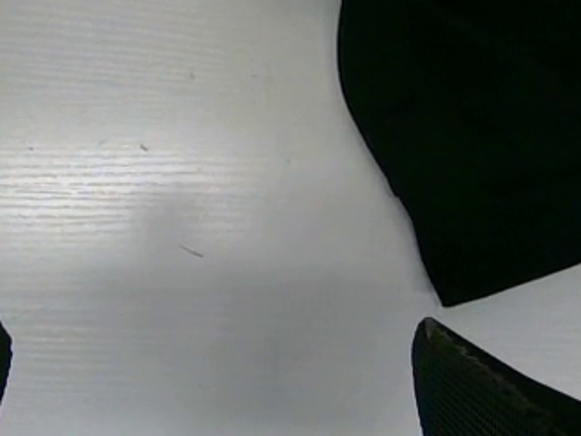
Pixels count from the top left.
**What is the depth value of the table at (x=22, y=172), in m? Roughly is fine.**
0.33 m

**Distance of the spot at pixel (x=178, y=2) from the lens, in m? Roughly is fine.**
0.35 m

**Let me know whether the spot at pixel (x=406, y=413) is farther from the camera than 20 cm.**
yep

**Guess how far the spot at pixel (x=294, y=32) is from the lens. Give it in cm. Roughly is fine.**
36 cm

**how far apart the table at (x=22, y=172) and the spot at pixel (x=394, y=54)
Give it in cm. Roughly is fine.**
20 cm

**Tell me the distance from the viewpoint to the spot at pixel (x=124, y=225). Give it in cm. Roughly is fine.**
34 cm

